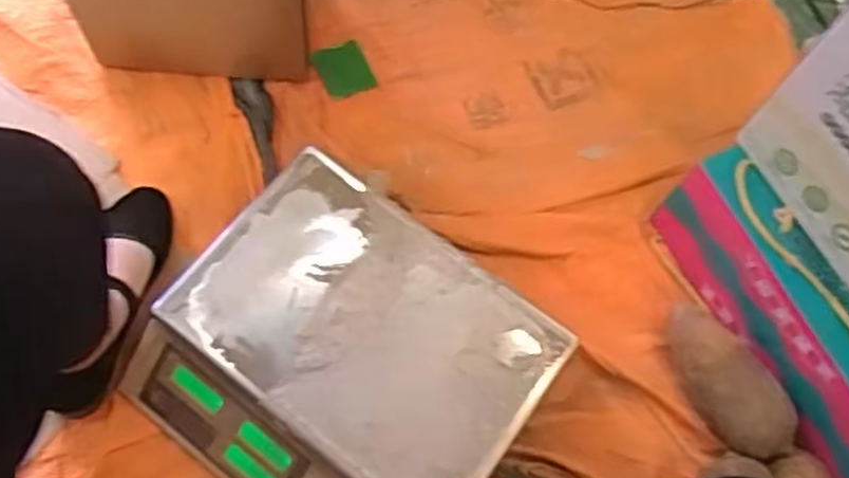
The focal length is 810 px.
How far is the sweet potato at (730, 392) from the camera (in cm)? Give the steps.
Endpoints: (671, 309), (785, 455)
Real size ~ 18.6 cm
Apparent size = sqrt((785 - 671)**2 + (455 - 309)**2) = 185 px
Distance = focal length * real size / apparent size = 810 * 18.6 / 185 = 81.4 cm
